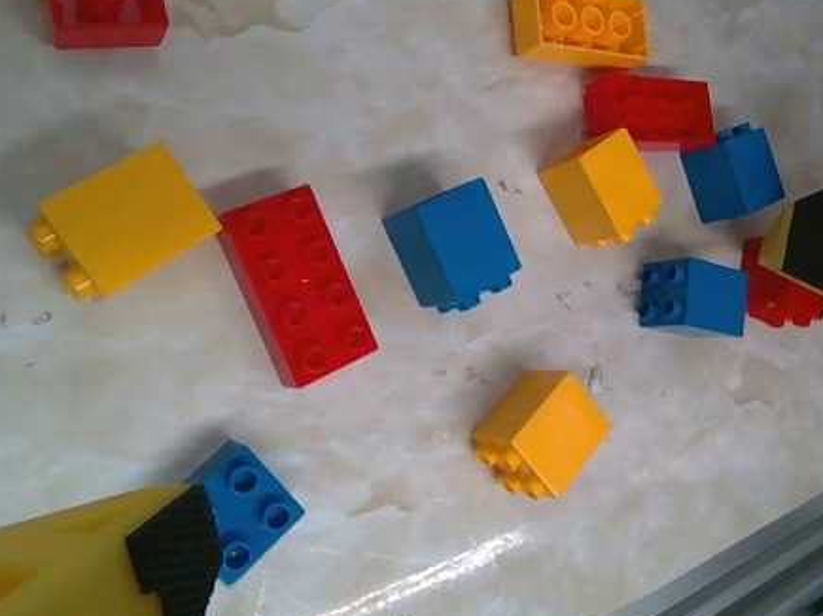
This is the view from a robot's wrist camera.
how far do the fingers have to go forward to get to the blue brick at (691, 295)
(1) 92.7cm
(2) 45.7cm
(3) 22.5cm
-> (3)
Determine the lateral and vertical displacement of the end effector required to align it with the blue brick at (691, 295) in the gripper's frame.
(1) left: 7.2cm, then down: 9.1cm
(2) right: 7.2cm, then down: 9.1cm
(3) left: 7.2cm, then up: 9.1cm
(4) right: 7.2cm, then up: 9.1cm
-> (2)
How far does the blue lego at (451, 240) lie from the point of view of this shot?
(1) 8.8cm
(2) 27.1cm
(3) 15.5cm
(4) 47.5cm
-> (2)
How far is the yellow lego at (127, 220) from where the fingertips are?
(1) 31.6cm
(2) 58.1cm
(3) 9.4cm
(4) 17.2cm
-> (4)
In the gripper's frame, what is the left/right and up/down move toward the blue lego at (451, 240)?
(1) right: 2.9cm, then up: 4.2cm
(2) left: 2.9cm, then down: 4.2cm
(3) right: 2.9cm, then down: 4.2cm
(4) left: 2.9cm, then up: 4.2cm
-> (2)
